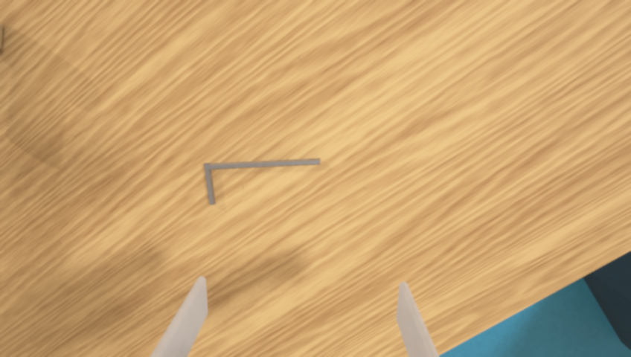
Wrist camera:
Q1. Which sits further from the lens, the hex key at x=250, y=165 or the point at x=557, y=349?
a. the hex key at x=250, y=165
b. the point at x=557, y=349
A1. b

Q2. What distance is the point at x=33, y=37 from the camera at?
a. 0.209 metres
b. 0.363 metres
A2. a

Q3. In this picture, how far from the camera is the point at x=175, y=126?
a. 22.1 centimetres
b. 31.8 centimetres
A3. a

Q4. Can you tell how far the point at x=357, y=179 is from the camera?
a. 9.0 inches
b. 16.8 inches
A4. a

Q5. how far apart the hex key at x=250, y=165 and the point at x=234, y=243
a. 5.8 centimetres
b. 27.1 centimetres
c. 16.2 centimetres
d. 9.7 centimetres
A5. a

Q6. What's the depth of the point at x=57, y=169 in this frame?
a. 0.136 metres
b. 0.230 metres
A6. b

